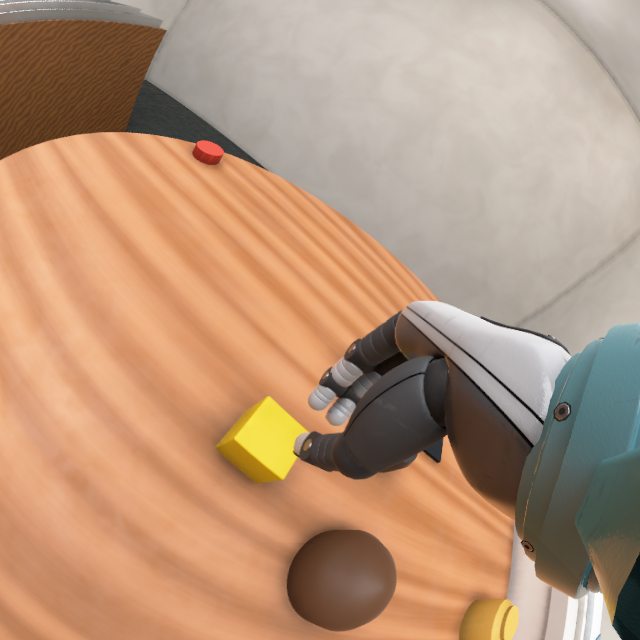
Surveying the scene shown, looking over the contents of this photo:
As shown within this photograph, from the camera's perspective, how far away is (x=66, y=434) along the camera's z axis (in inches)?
5.57

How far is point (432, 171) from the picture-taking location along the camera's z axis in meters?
1.846

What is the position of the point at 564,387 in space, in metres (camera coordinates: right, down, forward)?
(0.048, 0.013, 0.041)

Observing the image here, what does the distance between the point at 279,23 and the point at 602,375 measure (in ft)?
9.580

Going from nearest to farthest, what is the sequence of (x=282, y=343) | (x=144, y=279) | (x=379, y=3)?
1. (x=144, y=279)
2. (x=282, y=343)
3. (x=379, y=3)

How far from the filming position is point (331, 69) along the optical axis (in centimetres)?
162.5

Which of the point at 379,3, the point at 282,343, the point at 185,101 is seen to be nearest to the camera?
the point at 282,343

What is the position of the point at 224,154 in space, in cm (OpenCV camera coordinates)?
(-19.2, -33.3, 48.5)

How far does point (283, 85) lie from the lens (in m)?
1.808

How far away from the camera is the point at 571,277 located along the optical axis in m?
1.761

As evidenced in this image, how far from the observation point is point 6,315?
13.9 centimetres

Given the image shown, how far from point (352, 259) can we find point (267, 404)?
39.6cm

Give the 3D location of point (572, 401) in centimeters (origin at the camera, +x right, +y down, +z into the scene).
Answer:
(4.7, 1.5, 3.7)

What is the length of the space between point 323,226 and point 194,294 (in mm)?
342

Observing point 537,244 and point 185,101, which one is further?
point 185,101

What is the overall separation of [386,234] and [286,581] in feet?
7.778

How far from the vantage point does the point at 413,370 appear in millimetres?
84

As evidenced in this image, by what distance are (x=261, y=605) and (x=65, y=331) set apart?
0.288m

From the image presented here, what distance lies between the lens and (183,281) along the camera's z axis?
0.938ft

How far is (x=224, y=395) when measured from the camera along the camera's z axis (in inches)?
9.84

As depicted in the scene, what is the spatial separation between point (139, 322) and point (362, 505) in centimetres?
29.9

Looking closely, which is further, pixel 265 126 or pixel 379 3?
pixel 265 126

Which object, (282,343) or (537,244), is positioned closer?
(282,343)
